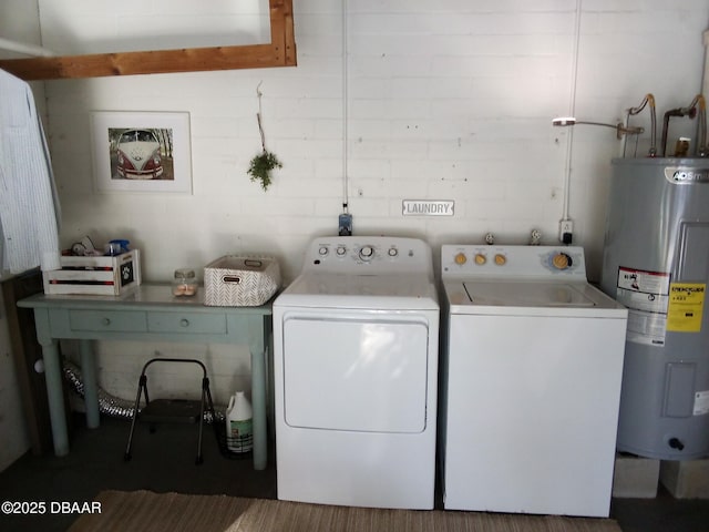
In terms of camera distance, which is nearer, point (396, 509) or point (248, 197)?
point (396, 509)

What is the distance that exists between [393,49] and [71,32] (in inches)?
66.9

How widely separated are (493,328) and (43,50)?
2.52 m

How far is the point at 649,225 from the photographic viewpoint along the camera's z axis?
2.22 meters

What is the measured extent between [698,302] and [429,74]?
1596 mm

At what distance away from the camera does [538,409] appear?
2.19 meters

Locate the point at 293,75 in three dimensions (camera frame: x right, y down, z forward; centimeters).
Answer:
(-32, -98, 280)

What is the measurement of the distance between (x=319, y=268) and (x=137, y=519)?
1.36 m

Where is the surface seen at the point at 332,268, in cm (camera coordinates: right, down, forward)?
(-11, 1, 274)

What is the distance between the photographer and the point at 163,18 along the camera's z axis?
2809 mm

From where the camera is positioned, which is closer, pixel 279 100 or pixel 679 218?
pixel 679 218

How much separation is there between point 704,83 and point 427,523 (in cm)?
239

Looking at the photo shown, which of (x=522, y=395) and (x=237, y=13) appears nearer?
(x=522, y=395)

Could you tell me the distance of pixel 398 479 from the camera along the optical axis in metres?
2.29

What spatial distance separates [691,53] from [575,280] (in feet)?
4.02

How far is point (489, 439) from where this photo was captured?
2229 millimetres

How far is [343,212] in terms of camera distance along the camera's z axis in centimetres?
288

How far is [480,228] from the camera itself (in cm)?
285

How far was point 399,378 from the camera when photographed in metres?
2.20

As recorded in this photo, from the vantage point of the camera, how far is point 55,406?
269 cm

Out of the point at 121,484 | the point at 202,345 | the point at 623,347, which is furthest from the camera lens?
the point at 202,345

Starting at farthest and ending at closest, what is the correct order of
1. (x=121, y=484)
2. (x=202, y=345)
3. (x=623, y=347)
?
(x=202, y=345), (x=121, y=484), (x=623, y=347)

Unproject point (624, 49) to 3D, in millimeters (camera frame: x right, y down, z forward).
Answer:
(1307, -1049, 2639)
